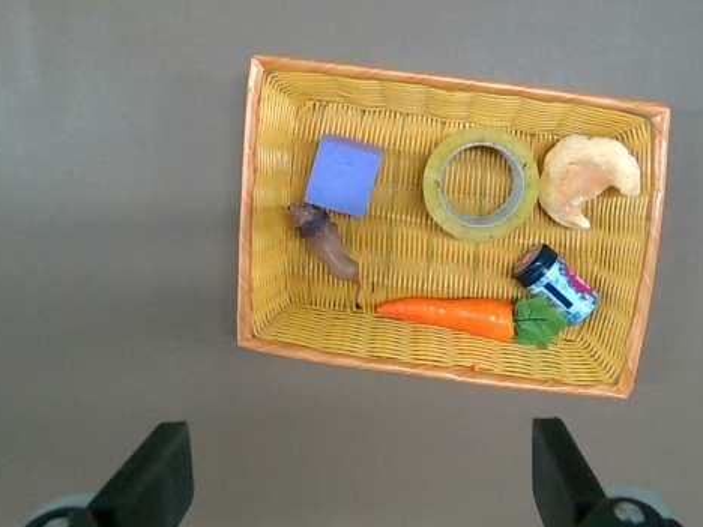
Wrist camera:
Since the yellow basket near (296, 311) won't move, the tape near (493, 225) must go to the left in the image to meet it.
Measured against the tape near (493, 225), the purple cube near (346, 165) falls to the left in the image.
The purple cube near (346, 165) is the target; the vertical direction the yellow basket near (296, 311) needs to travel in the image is up.
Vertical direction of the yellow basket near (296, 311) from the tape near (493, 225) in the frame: down
